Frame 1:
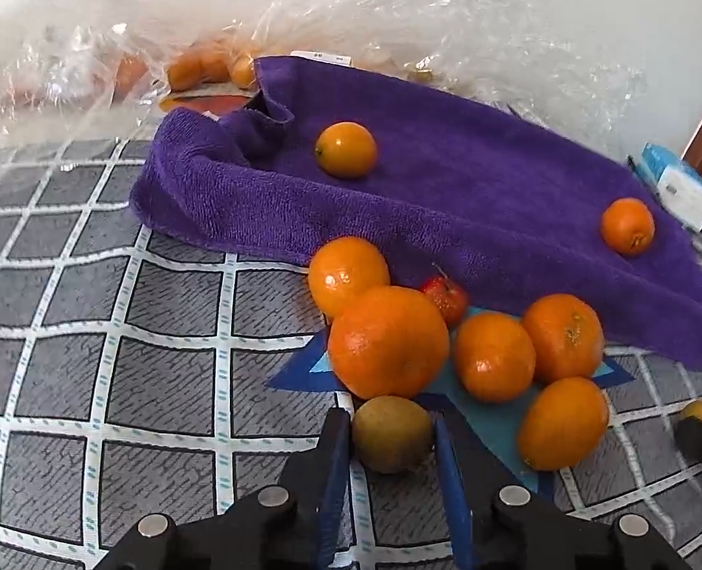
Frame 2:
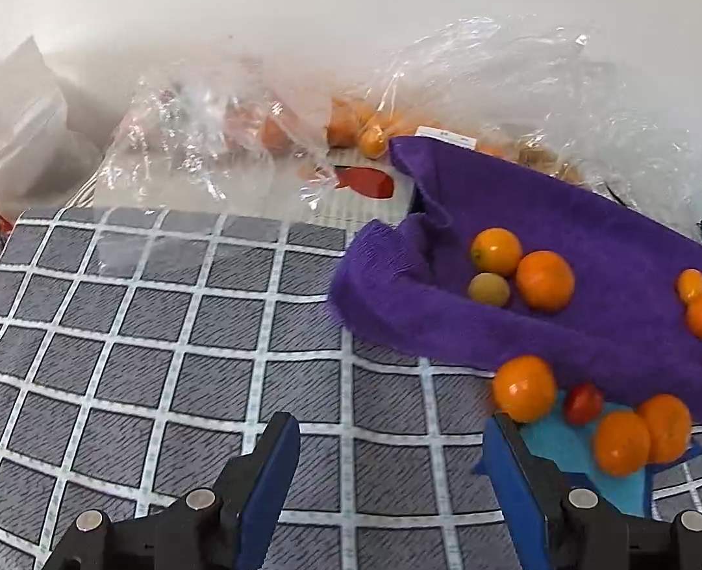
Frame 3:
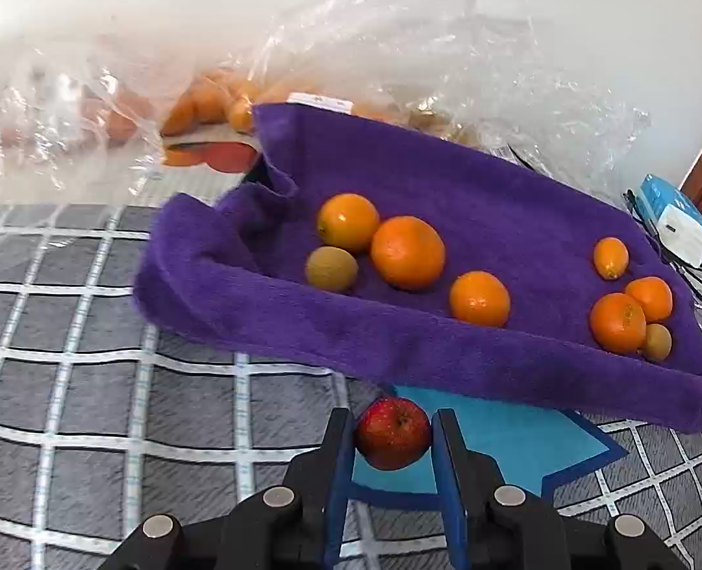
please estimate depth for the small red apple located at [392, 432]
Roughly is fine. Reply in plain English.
That's 106 mm.

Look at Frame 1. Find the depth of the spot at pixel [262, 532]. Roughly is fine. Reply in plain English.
That's 64 mm.

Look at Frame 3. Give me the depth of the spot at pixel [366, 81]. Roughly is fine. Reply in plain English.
It's roughly 338 mm from the lens.

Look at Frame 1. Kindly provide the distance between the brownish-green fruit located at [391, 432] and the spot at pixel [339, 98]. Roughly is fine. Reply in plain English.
Around 264 mm.

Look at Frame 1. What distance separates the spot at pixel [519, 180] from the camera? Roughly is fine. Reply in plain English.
About 282 mm.

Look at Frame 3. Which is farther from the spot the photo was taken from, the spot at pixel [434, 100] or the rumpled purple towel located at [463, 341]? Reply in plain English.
The spot at pixel [434, 100] is the more distant one.

